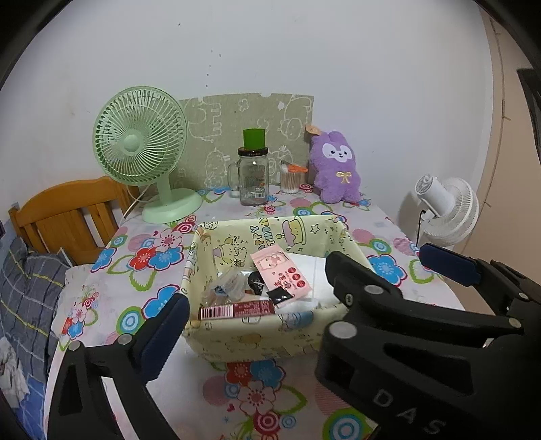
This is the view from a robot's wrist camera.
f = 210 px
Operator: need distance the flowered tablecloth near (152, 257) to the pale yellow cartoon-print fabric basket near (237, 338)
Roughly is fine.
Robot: About 29 cm, straight-line.
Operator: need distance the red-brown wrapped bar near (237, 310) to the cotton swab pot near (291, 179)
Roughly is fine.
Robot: About 45 cm, straight-line.
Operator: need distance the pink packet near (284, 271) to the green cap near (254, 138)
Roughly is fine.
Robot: About 34 cm, straight-line.
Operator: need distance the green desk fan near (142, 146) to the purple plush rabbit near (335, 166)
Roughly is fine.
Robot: About 46 cm, straight-line.
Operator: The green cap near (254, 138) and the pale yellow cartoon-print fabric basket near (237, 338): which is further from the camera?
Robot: It would be the green cap.
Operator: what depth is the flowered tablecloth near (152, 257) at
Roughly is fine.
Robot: It's about 35 cm away.
